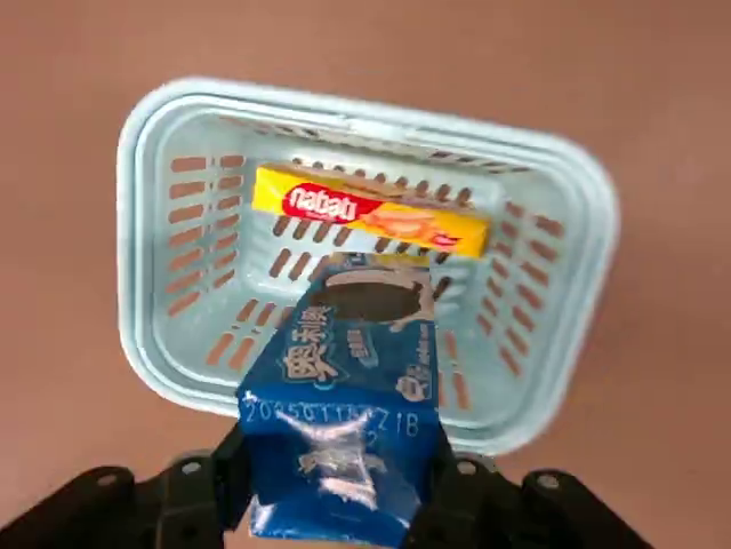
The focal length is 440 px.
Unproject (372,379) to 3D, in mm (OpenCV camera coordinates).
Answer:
(2, 28, 124)

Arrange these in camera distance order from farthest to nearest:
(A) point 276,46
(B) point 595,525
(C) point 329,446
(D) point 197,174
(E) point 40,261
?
(E) point 40,261, (A) point 276,46, (D) point 197,174, (C) point 329,446, (B) point 595,525

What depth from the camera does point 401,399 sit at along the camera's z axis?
117 mm

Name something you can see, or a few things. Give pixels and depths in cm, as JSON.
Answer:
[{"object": "blue packet", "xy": [348, 423], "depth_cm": 11.6}]

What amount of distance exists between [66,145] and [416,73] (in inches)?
14.52

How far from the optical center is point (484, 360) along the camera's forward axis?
0.41 meters

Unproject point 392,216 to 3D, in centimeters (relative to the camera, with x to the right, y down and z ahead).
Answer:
(2.0, -5.2, 36.3)

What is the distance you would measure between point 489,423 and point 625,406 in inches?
10.80

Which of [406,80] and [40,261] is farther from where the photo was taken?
[40,261]

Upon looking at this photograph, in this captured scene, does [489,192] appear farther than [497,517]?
Yes

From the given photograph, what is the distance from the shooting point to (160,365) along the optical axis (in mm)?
336

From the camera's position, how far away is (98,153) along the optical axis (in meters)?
0.46

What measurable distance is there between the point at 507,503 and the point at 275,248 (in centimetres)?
41.1

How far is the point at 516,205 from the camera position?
0.40 meters

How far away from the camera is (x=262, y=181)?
367 mm

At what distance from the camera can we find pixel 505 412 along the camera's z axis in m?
0.34

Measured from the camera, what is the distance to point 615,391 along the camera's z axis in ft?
1.67

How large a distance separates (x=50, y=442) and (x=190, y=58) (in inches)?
20.32
